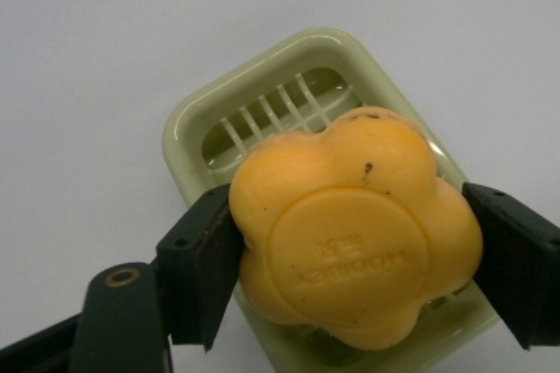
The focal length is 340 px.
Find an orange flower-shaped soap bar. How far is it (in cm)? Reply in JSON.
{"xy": [358, 226], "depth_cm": 6.8}
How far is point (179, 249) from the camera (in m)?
0.06
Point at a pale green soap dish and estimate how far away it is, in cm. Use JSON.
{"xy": [316, 76], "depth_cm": 13.8}
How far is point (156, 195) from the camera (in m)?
0.15
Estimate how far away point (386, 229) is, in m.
0.07
